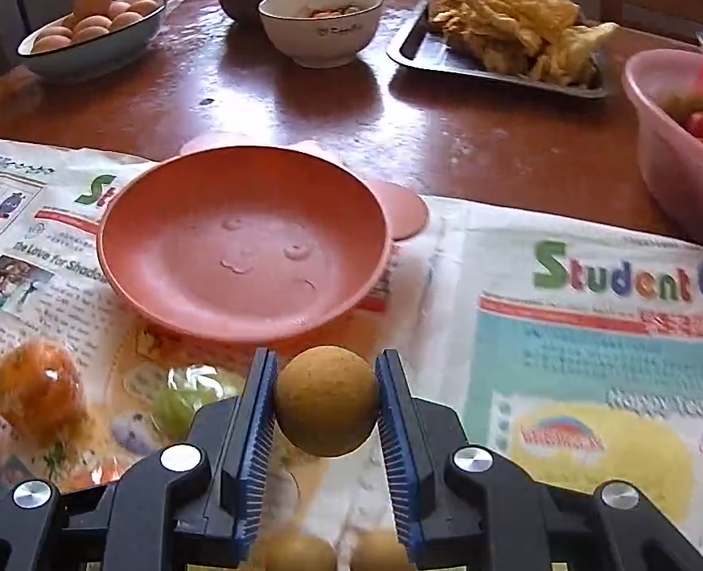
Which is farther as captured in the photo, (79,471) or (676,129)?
(676,129)

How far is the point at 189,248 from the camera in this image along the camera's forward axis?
25.9cm

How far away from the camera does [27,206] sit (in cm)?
29.5

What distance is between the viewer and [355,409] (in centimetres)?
10.7

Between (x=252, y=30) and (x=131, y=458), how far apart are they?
494 mm

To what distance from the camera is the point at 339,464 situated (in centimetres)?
18.4

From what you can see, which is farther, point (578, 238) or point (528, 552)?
point (578, 238)

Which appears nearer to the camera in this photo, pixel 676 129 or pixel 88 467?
pixel 88 467

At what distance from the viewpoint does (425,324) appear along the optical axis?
8.90 inches

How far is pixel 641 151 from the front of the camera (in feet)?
0.945

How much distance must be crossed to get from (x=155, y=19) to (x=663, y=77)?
0.495 metres

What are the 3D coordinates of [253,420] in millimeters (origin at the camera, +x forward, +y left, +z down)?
(93, 19, 26)

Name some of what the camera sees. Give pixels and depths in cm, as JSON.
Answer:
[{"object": "round brown fruit", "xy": [325, 400], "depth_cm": 10.9}, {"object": "brown table", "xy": [460, 133], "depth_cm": 34.2}, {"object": "white bowl", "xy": [323, 28], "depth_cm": 36.9}, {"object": "empty orange plate", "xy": [243, 245], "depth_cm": 26.1}, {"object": "newspaper", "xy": [653, 438], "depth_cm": 17.9}]

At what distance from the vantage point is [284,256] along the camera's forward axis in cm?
25.6

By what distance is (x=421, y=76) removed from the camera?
0.405 metres

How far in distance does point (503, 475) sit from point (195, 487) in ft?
0.161

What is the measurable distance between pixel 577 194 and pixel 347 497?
0.232 meters

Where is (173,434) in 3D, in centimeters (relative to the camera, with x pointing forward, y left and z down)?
(15.6, 6.0, 5.2)
